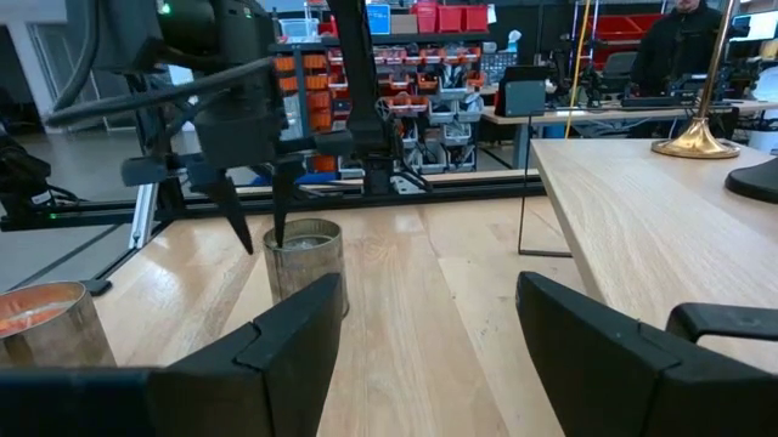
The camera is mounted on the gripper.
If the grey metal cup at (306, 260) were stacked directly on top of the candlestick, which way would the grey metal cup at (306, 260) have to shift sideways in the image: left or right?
right
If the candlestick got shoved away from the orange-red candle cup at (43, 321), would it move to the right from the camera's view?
yes
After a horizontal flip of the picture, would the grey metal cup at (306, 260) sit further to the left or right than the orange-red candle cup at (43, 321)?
left
